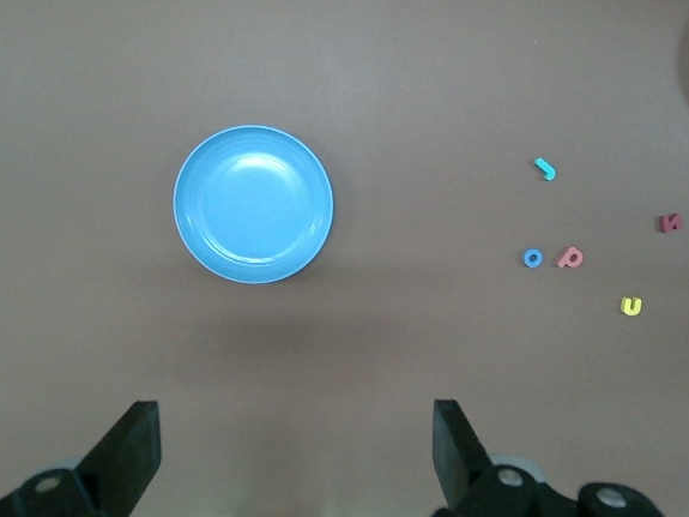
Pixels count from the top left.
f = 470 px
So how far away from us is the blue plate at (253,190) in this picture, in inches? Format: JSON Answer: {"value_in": 23.3}
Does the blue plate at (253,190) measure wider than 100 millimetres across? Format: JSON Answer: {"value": true}
